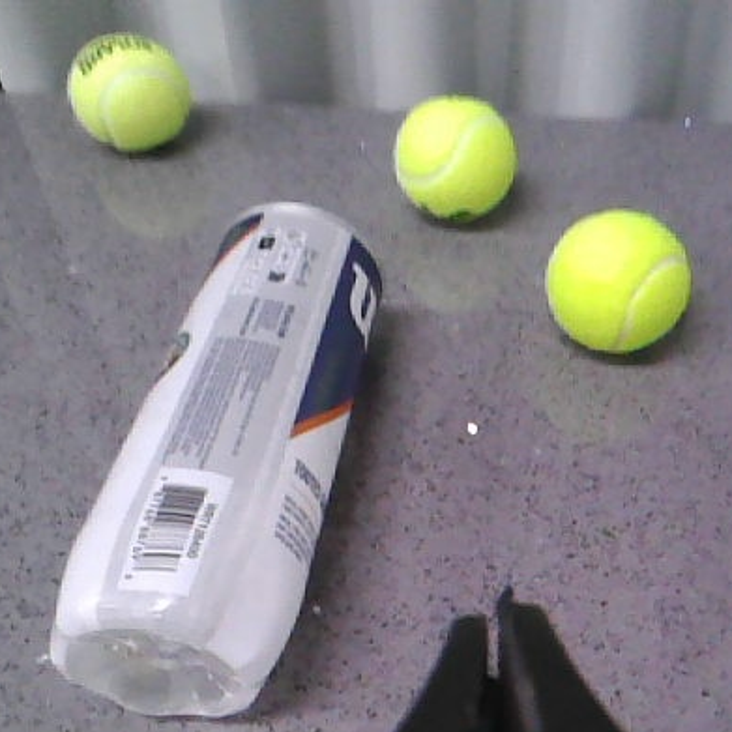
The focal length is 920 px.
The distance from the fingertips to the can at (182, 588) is 0.181m.
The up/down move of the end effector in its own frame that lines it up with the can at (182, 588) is 0.069m down.
